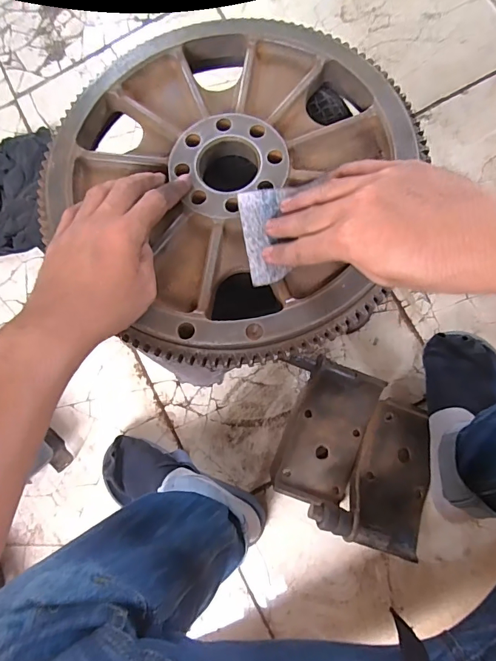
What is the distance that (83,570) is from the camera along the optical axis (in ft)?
0.939

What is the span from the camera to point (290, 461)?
60.9cm

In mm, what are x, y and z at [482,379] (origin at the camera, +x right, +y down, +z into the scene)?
(330, 69, 589)

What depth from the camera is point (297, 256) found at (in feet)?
0.933

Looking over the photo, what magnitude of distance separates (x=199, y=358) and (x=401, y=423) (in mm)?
415

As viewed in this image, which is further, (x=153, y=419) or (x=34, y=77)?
(x=34, y=77)

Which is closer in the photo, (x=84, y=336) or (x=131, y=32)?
(x=84, y=336)

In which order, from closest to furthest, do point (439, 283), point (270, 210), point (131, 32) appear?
point (439, 283), point (270, 210), point (131, 32)

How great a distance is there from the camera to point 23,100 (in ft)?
2.474

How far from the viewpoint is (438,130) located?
2.241ft

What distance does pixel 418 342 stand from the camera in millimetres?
639

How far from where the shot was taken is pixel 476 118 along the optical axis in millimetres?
675

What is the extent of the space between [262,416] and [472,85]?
0.633 meters

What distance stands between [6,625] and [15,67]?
0.887 meters

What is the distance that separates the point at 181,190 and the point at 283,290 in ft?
0.358

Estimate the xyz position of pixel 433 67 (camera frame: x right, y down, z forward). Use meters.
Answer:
(0.310, -0.441, 0.700)

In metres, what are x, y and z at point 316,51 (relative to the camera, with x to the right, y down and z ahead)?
(0.058, -0.239, 0.359)

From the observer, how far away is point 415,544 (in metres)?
0.588

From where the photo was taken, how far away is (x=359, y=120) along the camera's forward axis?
13.66 inches

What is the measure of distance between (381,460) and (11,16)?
3.298 feet

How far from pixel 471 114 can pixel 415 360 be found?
0.411 meters

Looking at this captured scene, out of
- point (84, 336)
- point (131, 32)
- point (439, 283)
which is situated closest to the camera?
point (439, 283)

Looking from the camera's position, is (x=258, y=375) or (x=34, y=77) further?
(x=34, y=77)
